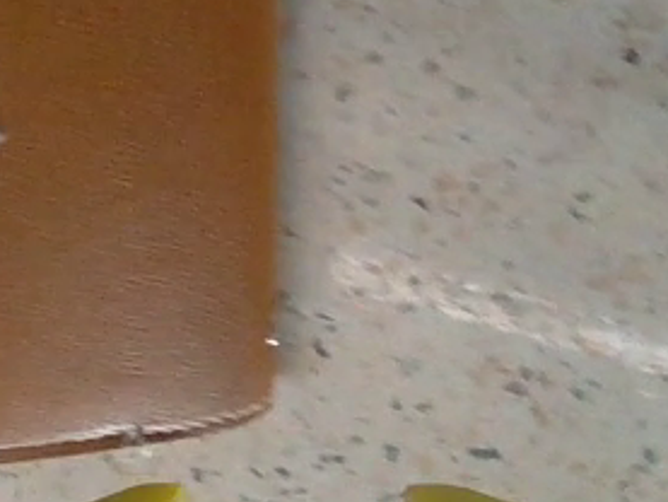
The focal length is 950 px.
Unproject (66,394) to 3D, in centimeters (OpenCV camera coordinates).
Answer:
(-4.3, 2.3, 15.2)

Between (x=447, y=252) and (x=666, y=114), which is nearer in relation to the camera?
(x=666, y=114)

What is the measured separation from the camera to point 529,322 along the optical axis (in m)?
0.156

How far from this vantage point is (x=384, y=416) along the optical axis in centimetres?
17.4

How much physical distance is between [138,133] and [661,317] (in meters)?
0.083

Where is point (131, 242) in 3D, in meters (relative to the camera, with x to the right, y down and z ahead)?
(-0.032, -0.001, 0.146)

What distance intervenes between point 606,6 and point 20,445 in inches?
4.45

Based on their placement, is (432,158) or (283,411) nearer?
(432,158)

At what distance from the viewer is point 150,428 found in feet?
0.526

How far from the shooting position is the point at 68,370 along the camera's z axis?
0.494ft

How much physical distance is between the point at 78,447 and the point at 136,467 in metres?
0.054

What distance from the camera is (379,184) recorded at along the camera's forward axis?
159 millimetres

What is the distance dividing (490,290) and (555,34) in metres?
0.043

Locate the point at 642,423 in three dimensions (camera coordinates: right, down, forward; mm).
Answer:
(48, 27, 153)

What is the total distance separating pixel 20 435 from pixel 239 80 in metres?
0.067

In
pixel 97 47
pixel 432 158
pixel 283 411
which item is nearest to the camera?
pixel 97 47

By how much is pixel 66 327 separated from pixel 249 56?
5.1 cm

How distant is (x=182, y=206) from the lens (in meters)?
0.147

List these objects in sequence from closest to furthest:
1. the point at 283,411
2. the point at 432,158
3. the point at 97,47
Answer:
the point at 97,47
the point at 432,158
the point at 283,411

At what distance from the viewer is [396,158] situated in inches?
6.15

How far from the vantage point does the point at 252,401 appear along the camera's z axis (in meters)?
0.167

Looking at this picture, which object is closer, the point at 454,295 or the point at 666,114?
the point at 666,114

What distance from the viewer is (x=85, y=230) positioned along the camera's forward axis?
0.467 ft
